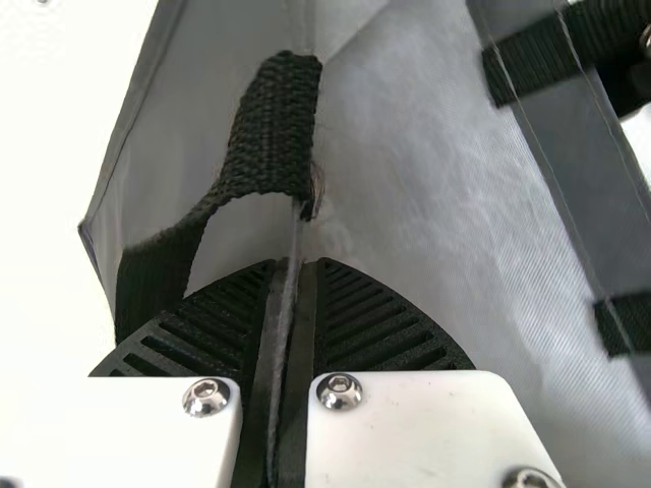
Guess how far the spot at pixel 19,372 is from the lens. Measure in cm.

35.6 cm

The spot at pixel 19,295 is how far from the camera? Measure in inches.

14.7 in

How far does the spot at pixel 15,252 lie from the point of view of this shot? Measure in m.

0.382 m

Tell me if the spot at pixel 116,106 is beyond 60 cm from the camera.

No

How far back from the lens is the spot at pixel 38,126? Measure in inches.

16.7 in

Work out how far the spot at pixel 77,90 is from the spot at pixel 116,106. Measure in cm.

4.2 cm

